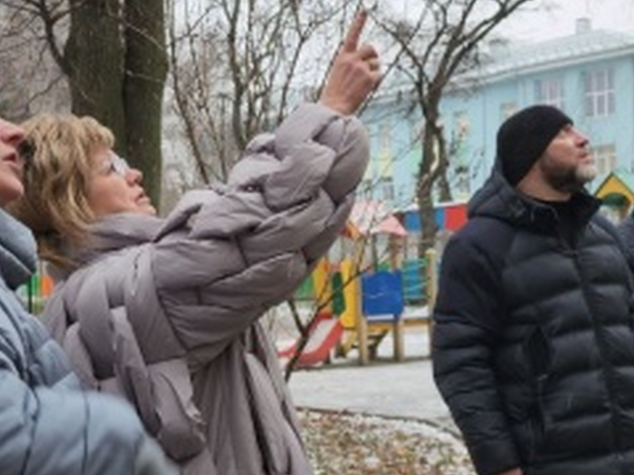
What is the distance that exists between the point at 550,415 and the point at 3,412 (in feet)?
6.98

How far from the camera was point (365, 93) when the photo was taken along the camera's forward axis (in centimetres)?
236

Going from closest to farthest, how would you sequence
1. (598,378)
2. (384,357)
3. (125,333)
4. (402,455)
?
(125,333)
(598,378)
(402,455)
(384,357)

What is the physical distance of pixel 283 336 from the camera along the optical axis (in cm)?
1970

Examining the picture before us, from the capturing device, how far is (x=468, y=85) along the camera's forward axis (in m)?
38.9

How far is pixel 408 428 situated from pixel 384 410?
1.31 meters

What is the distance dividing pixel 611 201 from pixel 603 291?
16464 mm

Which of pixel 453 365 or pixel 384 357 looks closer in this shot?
pixel 453 365

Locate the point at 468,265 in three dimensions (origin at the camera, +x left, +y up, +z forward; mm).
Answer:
(-433, -80, 3384)

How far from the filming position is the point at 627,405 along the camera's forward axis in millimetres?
3356

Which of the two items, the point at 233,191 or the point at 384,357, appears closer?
the point at 233,191

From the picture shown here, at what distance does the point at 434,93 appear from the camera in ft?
92.7

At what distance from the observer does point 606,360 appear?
132 inches

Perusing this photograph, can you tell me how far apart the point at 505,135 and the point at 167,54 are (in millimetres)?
3246

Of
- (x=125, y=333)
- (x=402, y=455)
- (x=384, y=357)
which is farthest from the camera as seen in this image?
(x=384, y=357)

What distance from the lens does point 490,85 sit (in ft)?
191

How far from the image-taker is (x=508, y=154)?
11.6 feet

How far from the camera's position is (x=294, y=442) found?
246cm

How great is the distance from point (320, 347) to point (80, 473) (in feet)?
45.9

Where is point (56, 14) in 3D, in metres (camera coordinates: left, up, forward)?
(1.67, 1.43, 7.66)

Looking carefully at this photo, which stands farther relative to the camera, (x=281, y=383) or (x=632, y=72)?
(x=632, y=72)

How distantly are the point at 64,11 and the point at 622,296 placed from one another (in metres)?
5.08

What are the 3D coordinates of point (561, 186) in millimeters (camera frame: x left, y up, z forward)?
(-708, 148, 3448)
